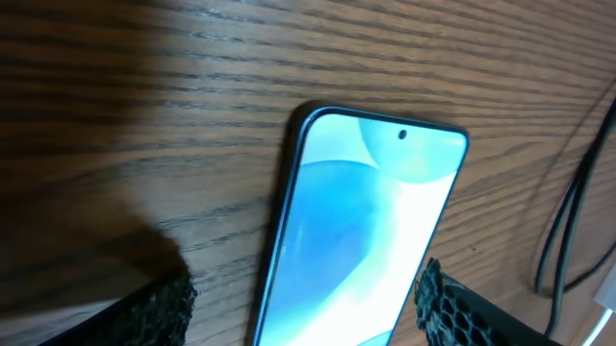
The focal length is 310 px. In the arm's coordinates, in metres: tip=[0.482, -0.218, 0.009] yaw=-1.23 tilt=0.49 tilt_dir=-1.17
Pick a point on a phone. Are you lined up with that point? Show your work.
Phone: at (372, 162)
Spot straight below the gripper: (291, 263)
Error right in the image ≈ 0.029 m
Error up in the image ≈ 0.031 m
Image right, in the arm's axes = (cos(yaw), sin(yaw)) = (cos(-1.23), sin(-1.23)) = (0.334, -0.942)
Image up, in the arm's axes = (-sin(yaw), cos(yaw)) = (0.942, 0.334)
Move = error right × image right + error up × image up = 0.029 × (0.334, -0.942) + 0.031 × (0.942, 0.334) = (0.039, -0.017) m
Target = tip + move = (0.482, -0.218) + (0.039, -0.017) = (0.521, -0.235) m
Distance to move = √(0.039² + (-0.017)²) = 0.043 m
Lined up (within 0.02 m)? 0.043 ≥ 0.02, so no
